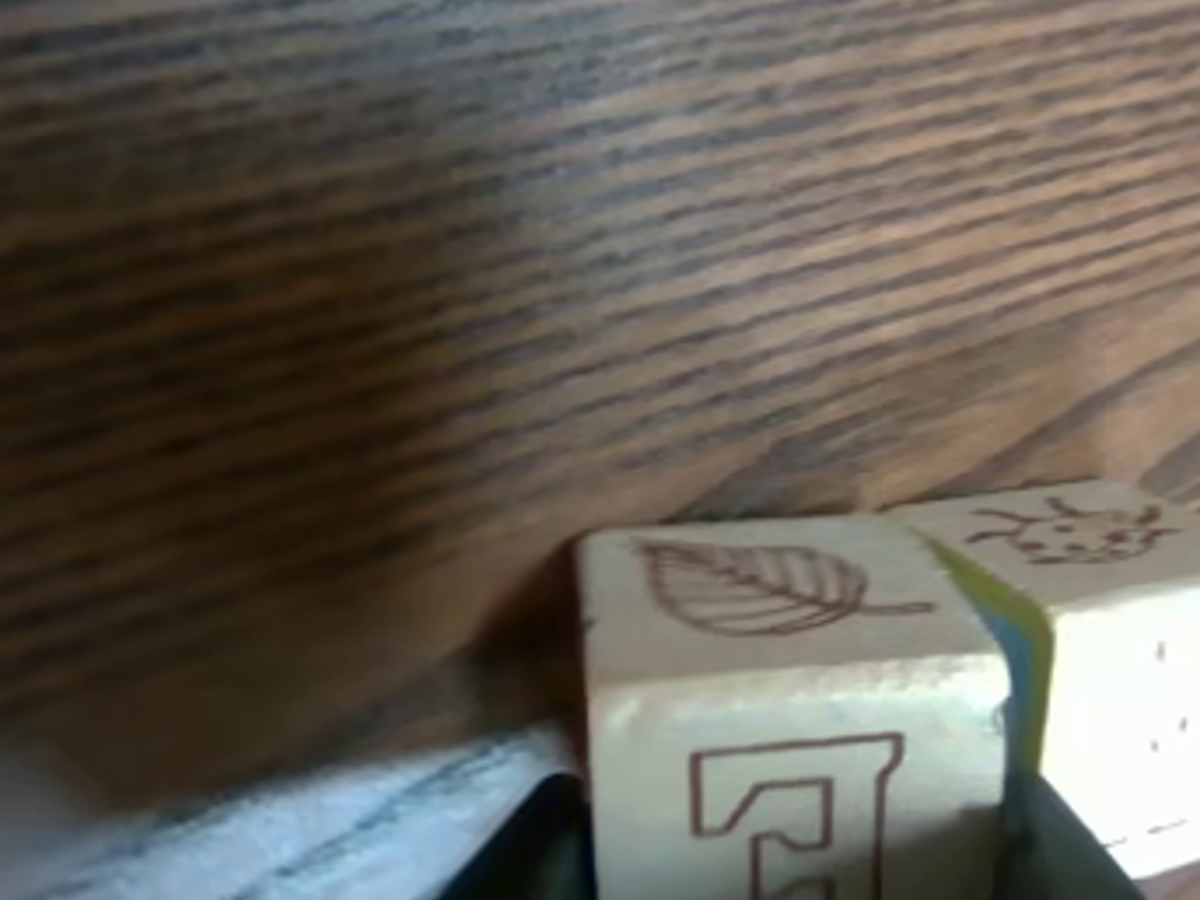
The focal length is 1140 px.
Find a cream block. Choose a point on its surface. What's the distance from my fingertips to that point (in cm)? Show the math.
Where the fingertips would meet: pixel (762, 836), depth ~ 9.5 cm
Cream block: pixel (795, 677), depth ~ 8.1 cm
Forward = object depth - fingertip depth = 8.1 - 9.5 = -1.4 cm
Right of the fingertips ~ 0.2 cm
Down from the fingertips ~ -1.6 cm
Distance = sqrt(forward**2 + right**2 + down**2) = sqrt((-1.4)**2 + 0.2**2 + (-1.6)**2) = 2.1 cm
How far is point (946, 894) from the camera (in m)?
0.086
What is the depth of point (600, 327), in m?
0.100
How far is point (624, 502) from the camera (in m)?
0.105
